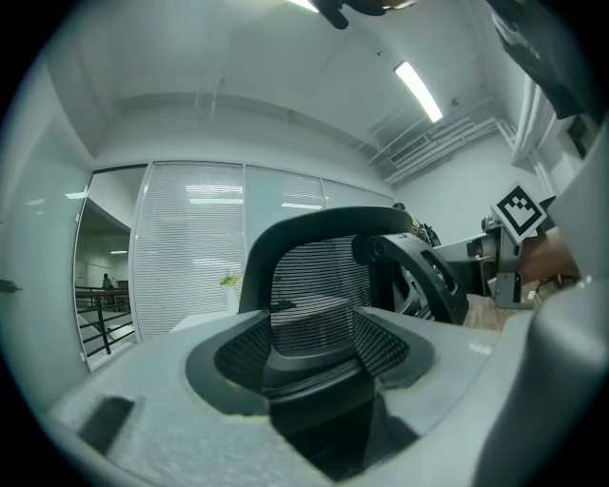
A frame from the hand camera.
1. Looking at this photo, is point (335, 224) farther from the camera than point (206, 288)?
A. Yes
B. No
B
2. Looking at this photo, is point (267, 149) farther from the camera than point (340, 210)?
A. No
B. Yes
B
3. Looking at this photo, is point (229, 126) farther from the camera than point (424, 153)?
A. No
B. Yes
A
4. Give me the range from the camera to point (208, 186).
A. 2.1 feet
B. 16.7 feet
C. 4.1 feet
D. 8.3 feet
C
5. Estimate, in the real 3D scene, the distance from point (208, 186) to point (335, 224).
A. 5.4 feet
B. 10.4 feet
A
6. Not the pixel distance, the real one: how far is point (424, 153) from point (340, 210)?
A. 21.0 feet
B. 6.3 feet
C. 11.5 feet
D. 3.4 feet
C
